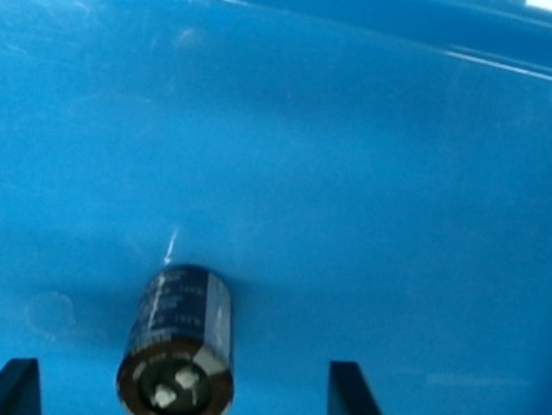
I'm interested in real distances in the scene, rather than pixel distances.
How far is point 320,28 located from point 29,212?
0.333 ft

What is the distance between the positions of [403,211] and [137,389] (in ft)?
0.303

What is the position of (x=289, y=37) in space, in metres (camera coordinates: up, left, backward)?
(0.047, -0.004, -0.164)

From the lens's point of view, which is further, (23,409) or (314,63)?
(314,63)

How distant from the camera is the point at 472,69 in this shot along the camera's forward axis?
171 mm

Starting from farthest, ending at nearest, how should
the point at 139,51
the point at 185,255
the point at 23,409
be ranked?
1. the point at 185,255
2. the point at 139,51
3. the point at 23,409

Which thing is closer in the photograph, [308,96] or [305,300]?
[308,96]

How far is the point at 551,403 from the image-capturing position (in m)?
0.210

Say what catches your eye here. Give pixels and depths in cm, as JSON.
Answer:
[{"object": "capacitor", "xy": [177, 352], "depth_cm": 14.7}]

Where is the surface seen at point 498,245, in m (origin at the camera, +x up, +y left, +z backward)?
(-0.011, -0.068, -0.190)

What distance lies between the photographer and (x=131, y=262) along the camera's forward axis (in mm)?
183

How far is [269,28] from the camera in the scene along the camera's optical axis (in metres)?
0.163

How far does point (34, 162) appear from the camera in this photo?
170 millimetres

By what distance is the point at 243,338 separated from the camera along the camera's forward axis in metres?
0.195

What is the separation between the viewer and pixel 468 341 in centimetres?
20.1

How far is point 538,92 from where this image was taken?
6.87 inches

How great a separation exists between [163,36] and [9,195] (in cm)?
6.7
